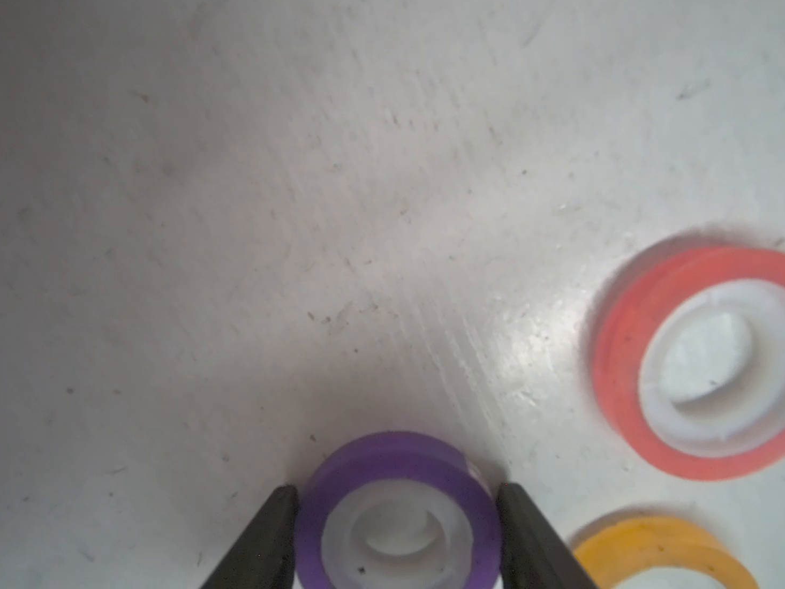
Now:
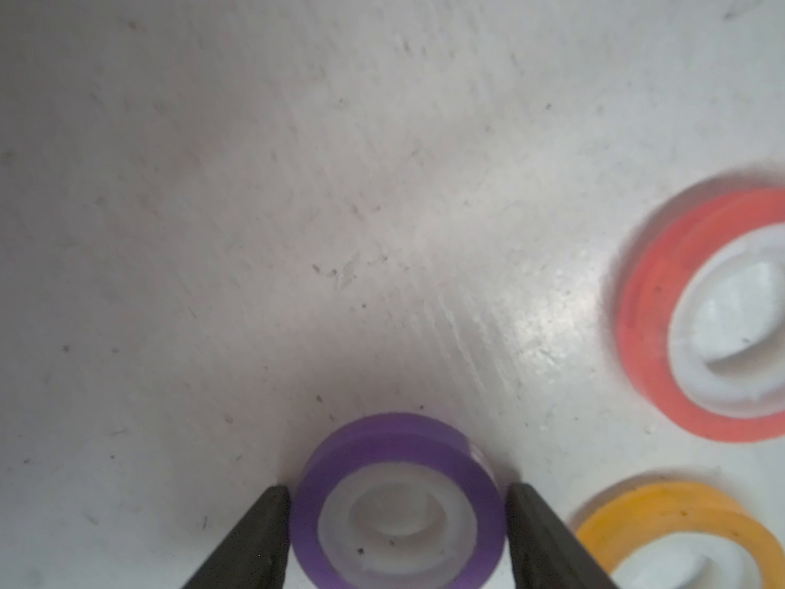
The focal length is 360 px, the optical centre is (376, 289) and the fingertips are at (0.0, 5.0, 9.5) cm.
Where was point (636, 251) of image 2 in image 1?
[608, 302]
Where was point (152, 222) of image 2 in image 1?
[157, 272]
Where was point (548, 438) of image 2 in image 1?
[532, 475]
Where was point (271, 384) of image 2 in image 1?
[267, 423]
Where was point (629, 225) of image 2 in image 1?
[601, 277]
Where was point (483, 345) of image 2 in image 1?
[469, 387]
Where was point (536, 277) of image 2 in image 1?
[516, 324]
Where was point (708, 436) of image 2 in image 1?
[680, 474]
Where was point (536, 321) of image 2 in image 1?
[518, 364]
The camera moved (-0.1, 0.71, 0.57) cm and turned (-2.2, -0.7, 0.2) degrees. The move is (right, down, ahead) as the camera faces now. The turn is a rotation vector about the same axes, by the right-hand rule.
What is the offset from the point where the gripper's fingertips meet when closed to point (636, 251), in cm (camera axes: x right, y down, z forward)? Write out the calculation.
Same point in image 1: (608, 302)
Lens distortion: small, but non-square pixels can throw off triangulation
Estimated depth ≈ 7.8 cm
Right of the camera = (x - centre x) * depth / focal length = (636 - 376) * 7.8 / 360 = 5.6 cm
Down from the camera = (y - centre y) * depth / focal length = (251 - 289) * 7.8 / 360 = -0.8 cm
Offset = (right, down, depth) - fingertips = (5.6, -0.8, 7.8) - (0.0, 5.0, 9.5) = (5.6, -5.8, -1.7) cm
Between the fingers? no
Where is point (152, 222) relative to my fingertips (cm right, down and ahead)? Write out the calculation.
Same point in image 1: (157, 272)
Lens distortion: small
With the camera's turn undone = (157, 272) rotated by (2.2, 0.7, -0.2) degrees = (162, 259)
Parallax in y = 259 - 222 = 37 px
Pixels from centre = 259 - 289 = -30 px
Depth = (focal length * move down - pixels from centre * move ahead) / parallax = (360 * 0.71 - (-30) * 0.57) / 37 = (255.6 - (-17.1)) / 37 = 272.7 / 37 = 7.4 cm
Right of the camera = (x - centre x) * depth / focal length = (152 - 376) * 7.4 / 360 = -4.6 cm
Down from the camera = (y - centre y) * depth / focal length = (222 - 289) * 7.4 / 360 = -1.4 cm
Offset = (right, down, depth) - fingertips = (-4.6, -1.4, 7.4) - (0.0, 5.0, 9.5) = (-4.6, -6.4, -2.1) cm
Between the fingers? no
